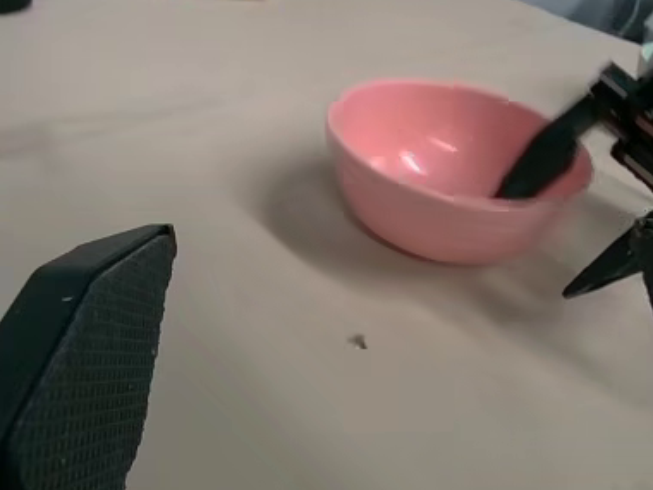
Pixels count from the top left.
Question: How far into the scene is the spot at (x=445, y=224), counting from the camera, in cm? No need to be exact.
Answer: 30 cm

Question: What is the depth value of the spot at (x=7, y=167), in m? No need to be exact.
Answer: 0.35 m

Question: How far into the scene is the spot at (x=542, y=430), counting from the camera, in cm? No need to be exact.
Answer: 26 cm

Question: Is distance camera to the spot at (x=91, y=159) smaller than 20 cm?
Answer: No

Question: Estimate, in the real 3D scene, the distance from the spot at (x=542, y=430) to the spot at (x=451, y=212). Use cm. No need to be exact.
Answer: 9 cm

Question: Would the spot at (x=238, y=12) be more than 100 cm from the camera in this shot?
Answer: No

